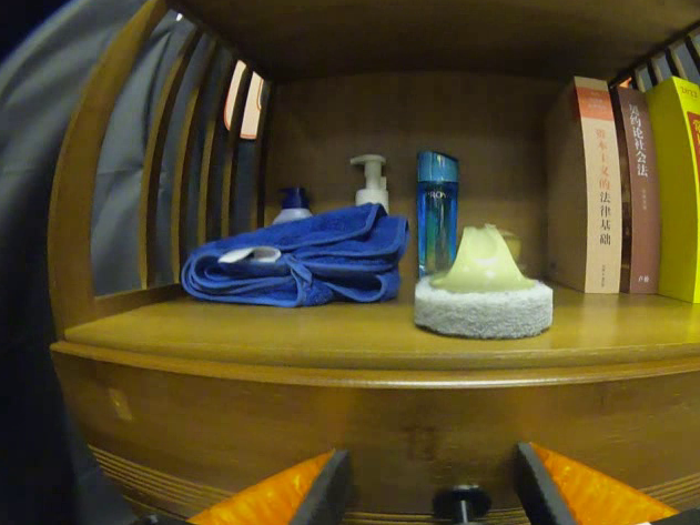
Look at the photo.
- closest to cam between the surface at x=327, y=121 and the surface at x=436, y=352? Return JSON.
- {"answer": "surface at x=436, y=352"}
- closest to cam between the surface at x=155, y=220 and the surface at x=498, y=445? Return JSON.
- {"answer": "surface at x=498, y=445"}
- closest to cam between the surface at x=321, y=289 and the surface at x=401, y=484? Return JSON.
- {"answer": "surface at x=401, y=484"}
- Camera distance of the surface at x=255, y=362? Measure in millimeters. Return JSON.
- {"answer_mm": 160}
